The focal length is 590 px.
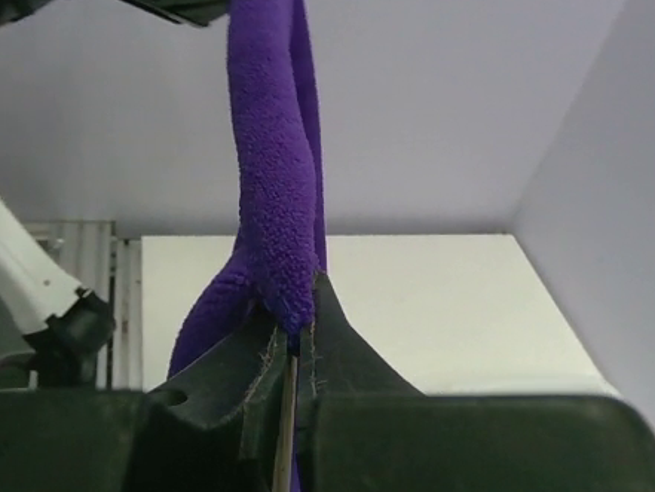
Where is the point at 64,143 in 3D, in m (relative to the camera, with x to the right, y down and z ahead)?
(-0.373, -0.145, 0.820)

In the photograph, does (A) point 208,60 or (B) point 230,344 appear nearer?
(B) point 230,344

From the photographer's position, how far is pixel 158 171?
0.892 m

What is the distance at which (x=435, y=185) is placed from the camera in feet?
3.474

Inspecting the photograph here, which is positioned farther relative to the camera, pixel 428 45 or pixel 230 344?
pixel 428 45

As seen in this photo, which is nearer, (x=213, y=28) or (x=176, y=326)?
(x=213, y=28)

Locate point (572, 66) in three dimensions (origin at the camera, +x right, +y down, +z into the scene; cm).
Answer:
(40.1, -29.4, 94.1)

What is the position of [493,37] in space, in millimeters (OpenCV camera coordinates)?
(251, -314, 866)

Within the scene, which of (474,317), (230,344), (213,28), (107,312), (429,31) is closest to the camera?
(230,344)

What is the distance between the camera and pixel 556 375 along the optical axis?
0.911 metres

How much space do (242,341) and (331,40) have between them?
769 millimetres

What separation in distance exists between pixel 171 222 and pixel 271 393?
36.58 inches

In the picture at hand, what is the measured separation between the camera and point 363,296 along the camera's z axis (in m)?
0.943

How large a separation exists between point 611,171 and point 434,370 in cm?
42.1

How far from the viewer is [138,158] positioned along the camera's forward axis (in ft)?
2.845

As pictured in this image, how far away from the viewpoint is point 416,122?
946mm

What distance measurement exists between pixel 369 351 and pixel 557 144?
104.9 centimetres

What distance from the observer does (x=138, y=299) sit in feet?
2.794

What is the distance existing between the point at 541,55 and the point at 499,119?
0.405 feet

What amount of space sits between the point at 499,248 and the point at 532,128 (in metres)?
0.229

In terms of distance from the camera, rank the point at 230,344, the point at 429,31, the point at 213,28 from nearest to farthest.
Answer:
the point at 230,344
the point at 213,28
the point at 429,31

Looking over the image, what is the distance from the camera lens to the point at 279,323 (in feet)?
0.356

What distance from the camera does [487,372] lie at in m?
0.889
